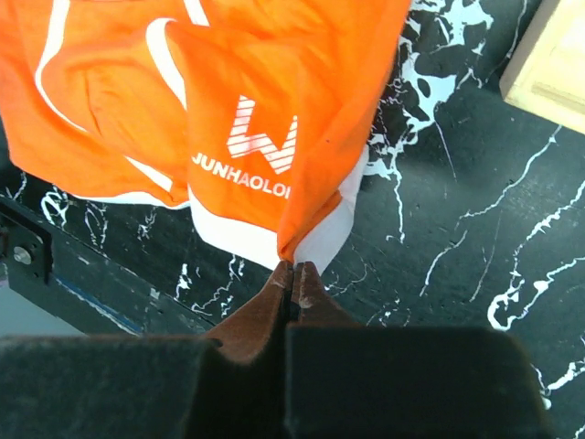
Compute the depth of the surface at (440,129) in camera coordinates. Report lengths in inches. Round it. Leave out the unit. 8
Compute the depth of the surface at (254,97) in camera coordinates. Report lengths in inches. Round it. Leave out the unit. 7
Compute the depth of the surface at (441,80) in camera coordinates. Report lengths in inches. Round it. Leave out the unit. 7
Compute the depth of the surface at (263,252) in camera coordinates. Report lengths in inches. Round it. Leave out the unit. 7
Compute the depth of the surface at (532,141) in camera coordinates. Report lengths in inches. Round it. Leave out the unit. 7
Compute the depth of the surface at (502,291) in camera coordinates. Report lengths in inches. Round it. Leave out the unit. 9
